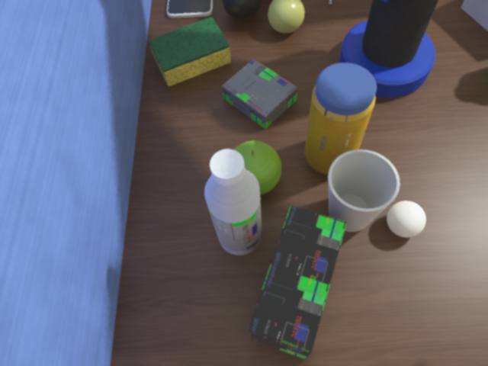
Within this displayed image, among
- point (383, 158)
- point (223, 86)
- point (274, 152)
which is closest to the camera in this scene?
point (383, 158)

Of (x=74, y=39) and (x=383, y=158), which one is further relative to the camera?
(x=383, y=158)

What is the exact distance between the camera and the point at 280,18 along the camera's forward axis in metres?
0.63

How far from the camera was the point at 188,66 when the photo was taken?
0.62 metres

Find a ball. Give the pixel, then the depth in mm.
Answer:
(286, 15), 629 mm

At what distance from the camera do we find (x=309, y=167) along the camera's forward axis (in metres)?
0.56

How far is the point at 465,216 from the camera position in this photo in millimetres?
514

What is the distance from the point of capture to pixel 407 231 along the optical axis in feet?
1.57

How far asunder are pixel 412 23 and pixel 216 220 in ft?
1.13

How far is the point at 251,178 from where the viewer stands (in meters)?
0.40

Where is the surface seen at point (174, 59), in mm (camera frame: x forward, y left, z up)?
(611, 101, 181)

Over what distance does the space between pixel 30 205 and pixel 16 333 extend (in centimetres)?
9.1

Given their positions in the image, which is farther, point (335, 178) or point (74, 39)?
point (335, 178)

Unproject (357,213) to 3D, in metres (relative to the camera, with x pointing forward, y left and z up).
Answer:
(0.439, -0.120, -0.032)

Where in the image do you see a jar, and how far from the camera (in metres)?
(338, 113), 0.435 metres

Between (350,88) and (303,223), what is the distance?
150 millimetres

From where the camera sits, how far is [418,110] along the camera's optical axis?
590 millimetres

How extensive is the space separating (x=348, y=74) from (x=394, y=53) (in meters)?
0.16

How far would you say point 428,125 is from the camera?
578 mm
